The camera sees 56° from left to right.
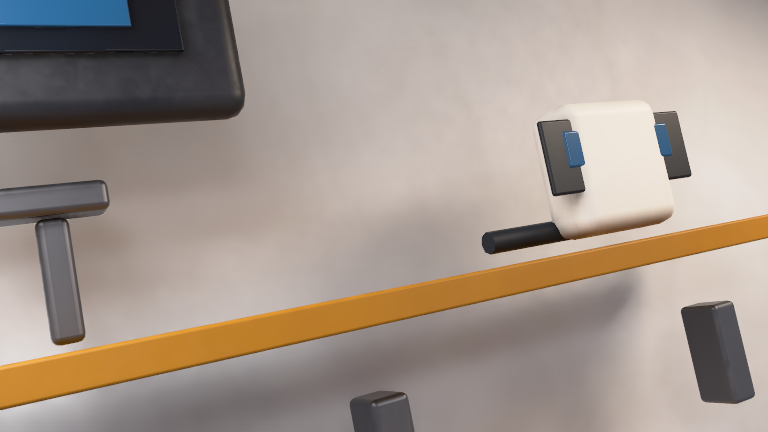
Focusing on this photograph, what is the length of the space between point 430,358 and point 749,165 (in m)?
1.054

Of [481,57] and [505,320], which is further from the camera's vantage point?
[481,57]

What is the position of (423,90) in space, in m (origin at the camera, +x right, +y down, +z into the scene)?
(0.076, -0.242, 1.383)

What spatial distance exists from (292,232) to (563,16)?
822mm

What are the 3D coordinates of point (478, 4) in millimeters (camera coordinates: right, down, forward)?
(196, -438, 1486)

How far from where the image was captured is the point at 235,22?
1228mm

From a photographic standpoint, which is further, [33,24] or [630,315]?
[630,315]

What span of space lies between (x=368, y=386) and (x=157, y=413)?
13.70 inches

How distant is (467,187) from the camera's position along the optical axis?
139.1 centimetres

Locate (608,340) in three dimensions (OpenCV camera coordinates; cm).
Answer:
(46.5, 25.8, 148.7)

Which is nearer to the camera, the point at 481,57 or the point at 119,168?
the point at 119,168

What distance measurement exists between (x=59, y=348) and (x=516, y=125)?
94.1cm

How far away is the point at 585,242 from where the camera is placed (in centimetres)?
150.5

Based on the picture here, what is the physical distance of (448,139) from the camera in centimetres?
139.0

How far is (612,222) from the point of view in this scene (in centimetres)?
114.4

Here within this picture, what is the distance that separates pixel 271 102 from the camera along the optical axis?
1232mm

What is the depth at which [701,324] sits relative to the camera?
4.307 ft

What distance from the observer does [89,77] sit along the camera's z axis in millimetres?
846

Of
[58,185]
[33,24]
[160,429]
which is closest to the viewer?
[33,24]

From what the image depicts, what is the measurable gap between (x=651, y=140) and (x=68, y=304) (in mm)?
934

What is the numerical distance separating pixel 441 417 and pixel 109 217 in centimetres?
65.6

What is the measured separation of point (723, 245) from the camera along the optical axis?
1.175 metres

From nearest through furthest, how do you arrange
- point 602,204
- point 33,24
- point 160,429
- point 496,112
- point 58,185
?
point 33,24 → point 58,185 → point 160,429 → point 602,204 → point 496,112
